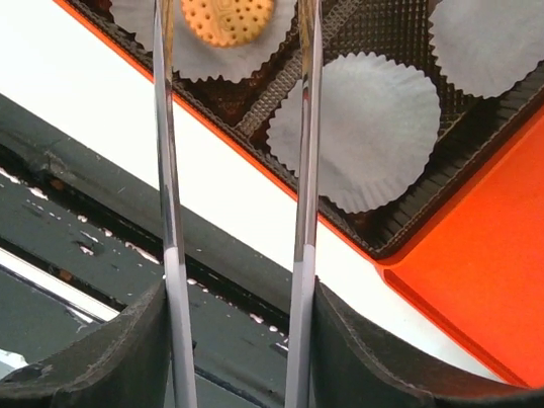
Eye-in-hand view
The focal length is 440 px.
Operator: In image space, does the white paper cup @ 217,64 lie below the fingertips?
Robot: no
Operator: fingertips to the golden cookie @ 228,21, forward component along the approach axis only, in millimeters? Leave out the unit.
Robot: 150
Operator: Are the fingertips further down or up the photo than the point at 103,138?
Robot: down
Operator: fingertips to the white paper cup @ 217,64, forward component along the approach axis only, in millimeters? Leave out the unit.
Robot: 137
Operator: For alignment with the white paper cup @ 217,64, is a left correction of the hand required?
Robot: yes
